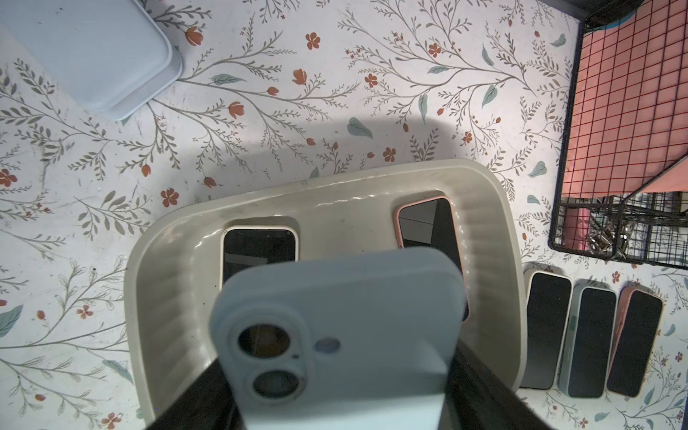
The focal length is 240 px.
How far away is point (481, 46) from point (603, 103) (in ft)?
0.53

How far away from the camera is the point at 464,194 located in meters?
0.28

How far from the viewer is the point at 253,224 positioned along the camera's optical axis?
0.803ft

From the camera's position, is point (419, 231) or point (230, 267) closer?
point (230, 267)

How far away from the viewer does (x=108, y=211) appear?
228 mm

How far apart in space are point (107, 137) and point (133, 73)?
0.217 feet

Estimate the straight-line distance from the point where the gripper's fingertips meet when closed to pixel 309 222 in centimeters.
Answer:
17.6

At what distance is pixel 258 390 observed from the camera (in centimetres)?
6.7

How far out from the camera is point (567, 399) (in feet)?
1.14

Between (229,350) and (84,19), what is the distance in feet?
0.95

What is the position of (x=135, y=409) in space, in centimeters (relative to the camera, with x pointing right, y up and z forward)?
(-20.4, -18.0, 23.6)

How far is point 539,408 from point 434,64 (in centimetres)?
45.9

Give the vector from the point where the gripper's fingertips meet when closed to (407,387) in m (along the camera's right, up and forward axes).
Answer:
(0.020, 0.000, -0.021)

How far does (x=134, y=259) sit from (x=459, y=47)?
39.3cm

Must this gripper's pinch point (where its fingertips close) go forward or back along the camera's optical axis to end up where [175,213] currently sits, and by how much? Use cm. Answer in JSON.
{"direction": "forward", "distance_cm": 8.9}

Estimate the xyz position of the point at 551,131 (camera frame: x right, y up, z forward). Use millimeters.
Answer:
(285, 107, 330)

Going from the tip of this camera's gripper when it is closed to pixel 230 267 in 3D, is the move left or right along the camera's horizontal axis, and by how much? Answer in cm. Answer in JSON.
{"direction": "left", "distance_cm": 11.1}

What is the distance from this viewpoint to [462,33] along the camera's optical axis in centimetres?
29.8

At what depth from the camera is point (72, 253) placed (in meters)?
0.22

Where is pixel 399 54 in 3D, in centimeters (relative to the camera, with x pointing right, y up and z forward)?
(6.5, 17.5, 28.2)

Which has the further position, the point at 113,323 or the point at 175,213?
the point at 113,323

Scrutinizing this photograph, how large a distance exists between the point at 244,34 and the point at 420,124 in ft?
0.69

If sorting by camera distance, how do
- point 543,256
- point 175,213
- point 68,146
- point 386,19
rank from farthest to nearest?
point 543,256
point 386,19
point 68,146
point 175,213

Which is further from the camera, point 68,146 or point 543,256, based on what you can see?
point 543,256

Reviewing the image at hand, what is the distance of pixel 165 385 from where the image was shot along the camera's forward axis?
20.3 cm

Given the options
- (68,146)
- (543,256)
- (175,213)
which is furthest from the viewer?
(543,256)

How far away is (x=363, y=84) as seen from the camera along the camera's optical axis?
0.901 feet
